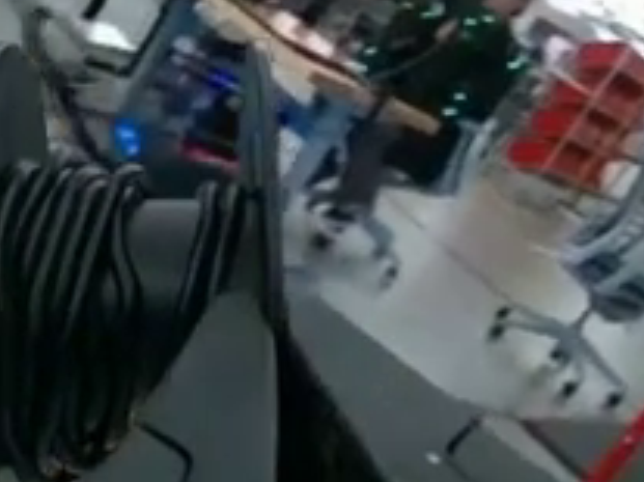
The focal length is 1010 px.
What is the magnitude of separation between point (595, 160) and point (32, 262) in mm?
5048

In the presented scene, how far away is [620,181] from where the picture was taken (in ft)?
16.254

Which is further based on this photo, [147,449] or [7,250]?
[7,250]

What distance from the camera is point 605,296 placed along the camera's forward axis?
4.671 metres

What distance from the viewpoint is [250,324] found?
0.092m

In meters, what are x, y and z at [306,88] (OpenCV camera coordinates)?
(-0.067, -0.543, 3.552)

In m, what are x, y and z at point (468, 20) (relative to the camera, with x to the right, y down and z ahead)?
(0.506, -0.793, 3.641)

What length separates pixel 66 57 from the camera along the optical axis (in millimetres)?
4198

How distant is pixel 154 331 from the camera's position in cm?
12.0

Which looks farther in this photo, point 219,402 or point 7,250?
point 7,250

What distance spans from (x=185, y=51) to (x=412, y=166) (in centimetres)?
94.6

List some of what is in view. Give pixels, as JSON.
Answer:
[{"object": "cords", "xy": [79, 315]}]

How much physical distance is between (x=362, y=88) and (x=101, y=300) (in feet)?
10.924

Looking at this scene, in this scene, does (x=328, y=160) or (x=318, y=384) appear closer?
(x=318, y=384)

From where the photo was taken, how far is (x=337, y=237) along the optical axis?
14.067ft

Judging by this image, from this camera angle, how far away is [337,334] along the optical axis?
0.298 feet

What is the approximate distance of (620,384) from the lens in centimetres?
461.7

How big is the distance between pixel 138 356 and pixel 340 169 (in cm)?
357.3
